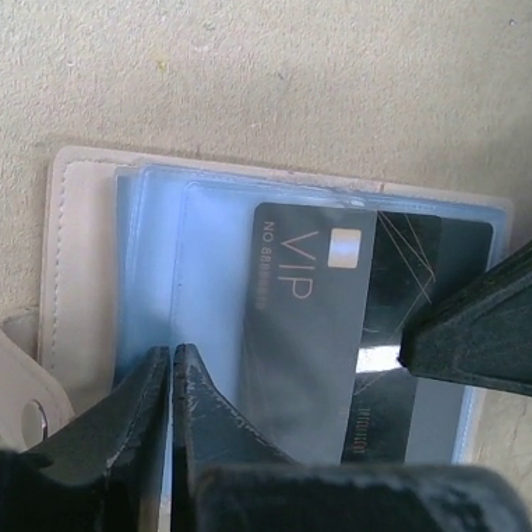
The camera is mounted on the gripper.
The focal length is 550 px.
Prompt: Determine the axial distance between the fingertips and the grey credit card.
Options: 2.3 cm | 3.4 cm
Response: 2.3 cm

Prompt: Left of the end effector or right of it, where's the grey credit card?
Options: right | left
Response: right

